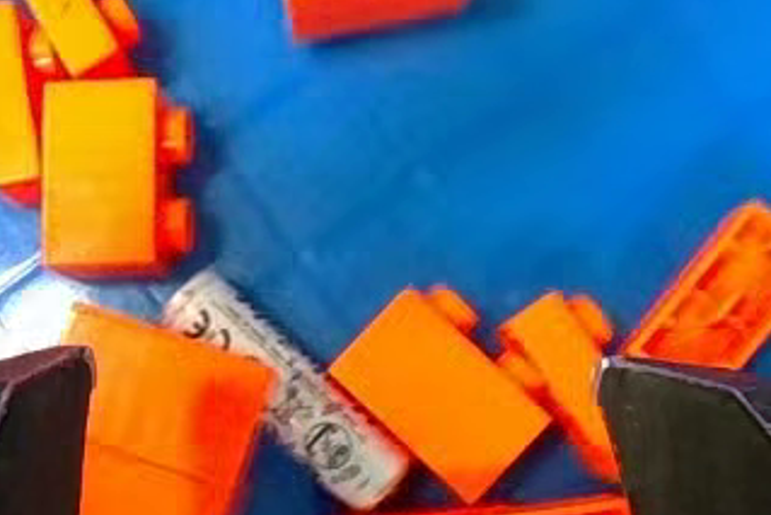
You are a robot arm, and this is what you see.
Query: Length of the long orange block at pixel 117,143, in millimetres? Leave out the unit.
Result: 30
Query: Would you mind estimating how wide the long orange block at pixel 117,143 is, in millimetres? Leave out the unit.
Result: 19
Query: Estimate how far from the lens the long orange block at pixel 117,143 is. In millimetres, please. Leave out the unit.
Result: 146
